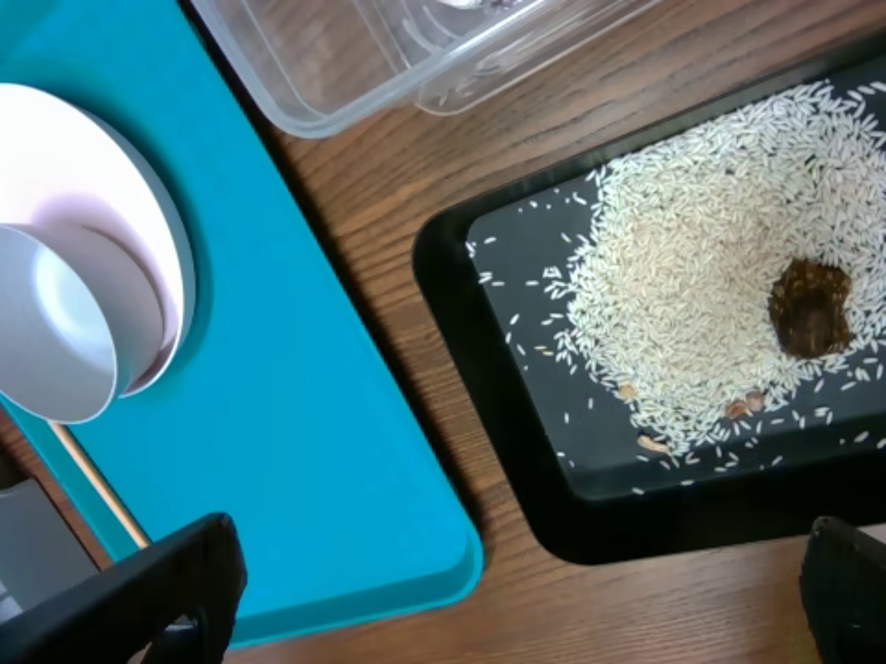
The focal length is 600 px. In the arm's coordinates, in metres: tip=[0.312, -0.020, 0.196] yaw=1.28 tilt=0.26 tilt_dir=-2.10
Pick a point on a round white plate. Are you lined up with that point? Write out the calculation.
Round white plate: at (34, 163)
Spot straight below the gripper: (631, 256)
Gap right in the image ≈ -0.350 m
Gap up in the image ≈ 0.031 m
Image right, in the arm's axes = (cos(yaw), sin(yaw)) = (cos(1.28), sin(1.28)) = (0.287, 0.958)
Image up, in the arm's axes = (-sin(yaw), cos(yaw)) = (-0.958, 0.287)
Move = gap right * image right + gap up * image up = -0.350 * (0.287, 0.958) + 0.031 * (-0.958, 0.287) = (-0.130, -0.326) m
Goal = tip + move = (0.312, -0.020) + (-0.130, -0.326) = (0.182, -0.346) m
Distance to move = sqrt((-0.130)^2 + (-0.326)^2) = 0.351 m
Lined up (within 0.02 m)? 0.351 >= 0.02, so no
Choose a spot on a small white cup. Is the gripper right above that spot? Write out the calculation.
Small white cup: at (50, 301)
Spot straight below the gripper: (631, 256)
Gap right in the image ≈ -0.363 m
Gap up in the image ≈ -0.056 m
Image right, in the arm's axes = (cos(yaw), sin(yaw)) = (cos(1.28), sin(1.28)) = (0.287, 0.958)
Image up, in the arm's axes = (-sin(yaw), cos(yaw)) = (-0.958, 0.287)
Move = gap right * image right + gap up * image up = -0.363 * (0.287, 0.958) + (-0.056) * (-0.958, 0.287) = (-0.051, -0.364) m
Goal = tip + move = (0.312, -0.020) + (-0.051, -0.364) = (0.261, -0.384) m
Distance to move = sqrt((-0.051)^2 + (-0.364)^2) = 0.368 m
Lined up (within 0.02 m)? 0.368 >= 0.02, so no
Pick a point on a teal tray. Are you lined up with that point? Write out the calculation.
Teal tray: at (272, 436)
Spot straight below the gripper: (631, 256)
Gap right in the image ≈ -0.216 m
Gap up in the image ≈ -0.135 m
Image right, in the arm's axes = (cos(yaw), sin(yaw)) = (cos(1.28), sin(1.28)) = (0.287, 0.958)
Image up, in the arm's axes = (-sin(yaw), cos(yaw)) = (-0.958, 0.287)
Move = gap right * image right + gap up * image up = -0.216 * (0.287, 0.958) + (-0.135) * (-0.958, 0.287) = (0.067, -0.246) m
Goal = tip + move = (0.312, -0.020) + (0.067, -0.246) = (0.379, -0.266) m
Distance to move = sqrt(0.067^2 + (-0.246)^2) = 0.255 m
Lined up (within 0.02 m)? 0.255 >= 0.02, so no
